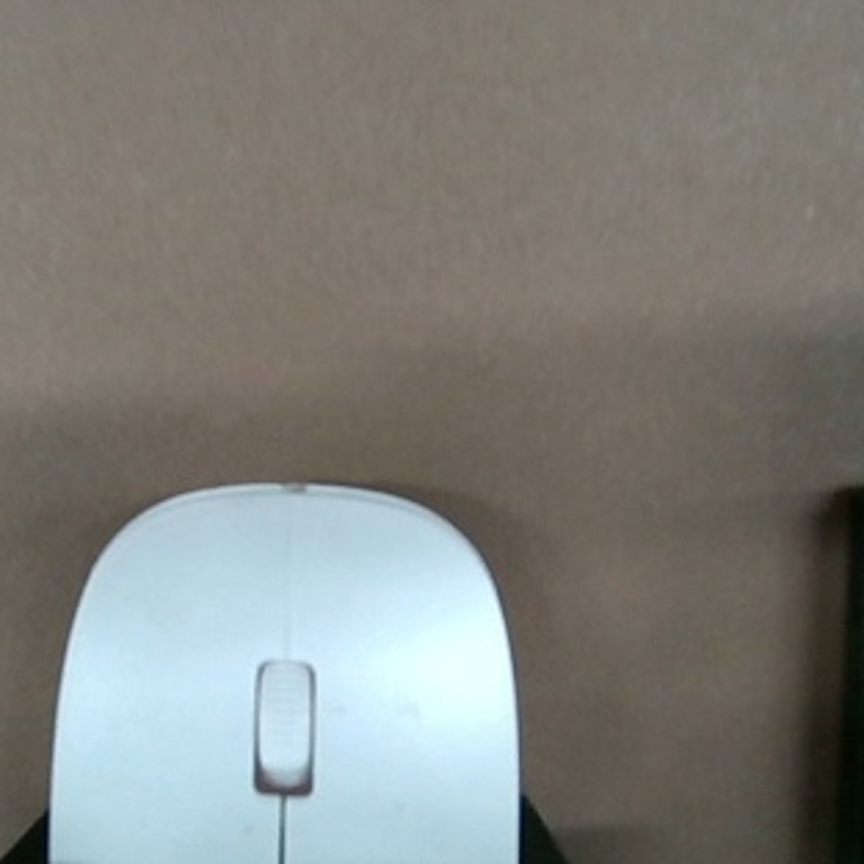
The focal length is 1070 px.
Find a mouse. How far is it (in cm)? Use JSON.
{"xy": [282, 821], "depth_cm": 12.5}
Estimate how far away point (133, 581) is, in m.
0.128
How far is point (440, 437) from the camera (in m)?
0.142
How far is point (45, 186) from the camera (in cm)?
13.9
